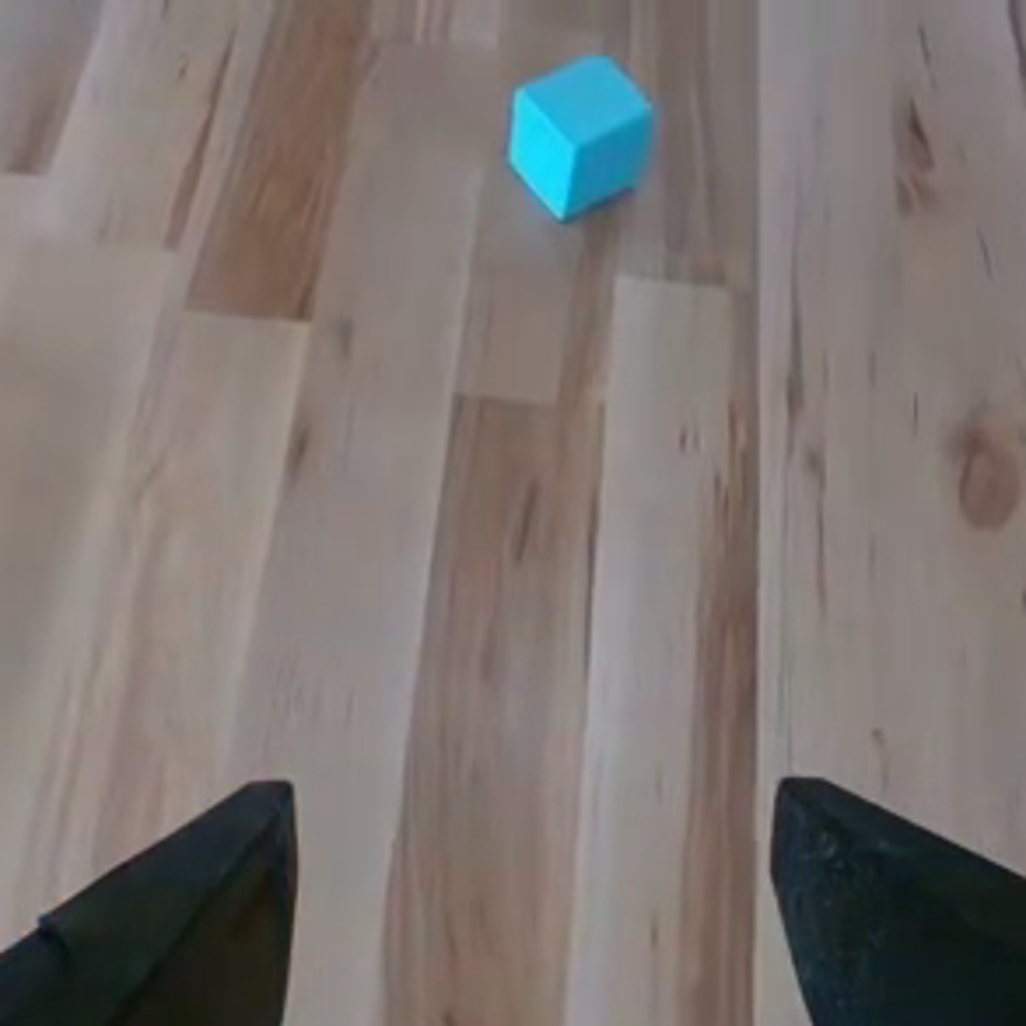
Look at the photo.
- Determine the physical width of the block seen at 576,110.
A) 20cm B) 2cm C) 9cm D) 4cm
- D
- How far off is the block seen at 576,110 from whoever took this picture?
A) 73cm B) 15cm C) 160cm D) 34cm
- D
